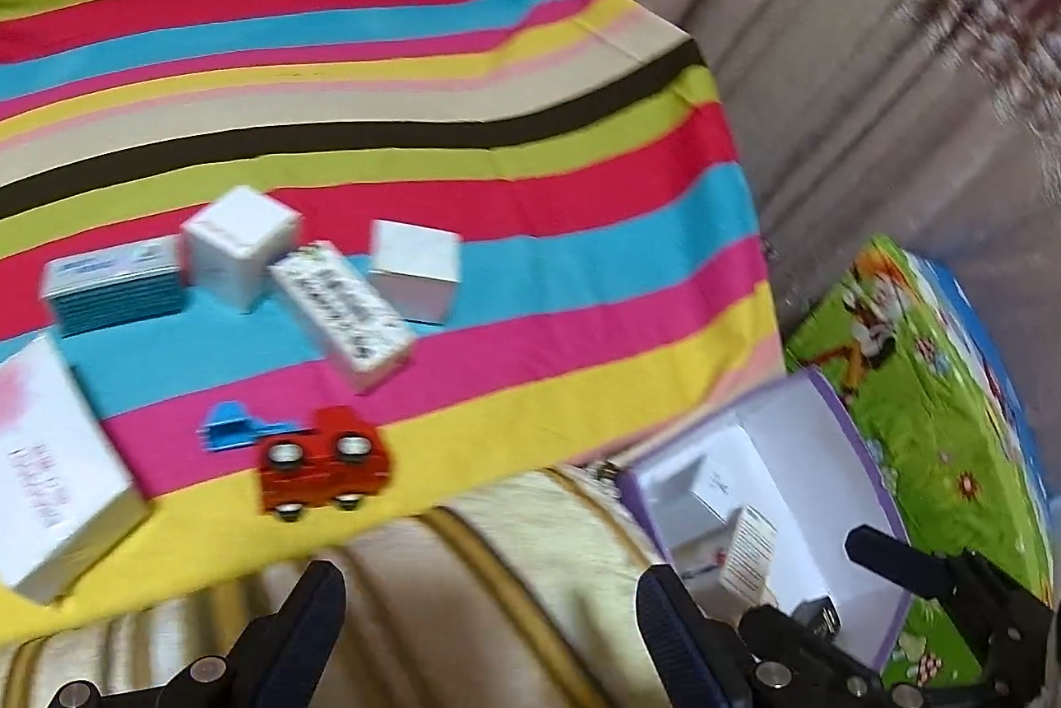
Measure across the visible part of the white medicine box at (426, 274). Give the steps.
True size ≈ 4.4 cm
Edge pixels: (370, 265), (459, 280)
Size in the image = √((459 − 370)² + (280 − 265)²) = 90 px
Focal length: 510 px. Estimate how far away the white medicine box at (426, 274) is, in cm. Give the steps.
Distance = focal length × true size / size in the image = 510 × 4.4 / 90 = 24.9 cm
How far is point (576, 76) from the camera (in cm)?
40.7
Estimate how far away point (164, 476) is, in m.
0.180
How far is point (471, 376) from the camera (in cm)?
26.0
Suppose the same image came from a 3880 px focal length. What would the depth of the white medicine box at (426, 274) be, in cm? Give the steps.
Distance = focal length × true size / size in the image = 3880 × 4.4 / 90 = 189.7 cm
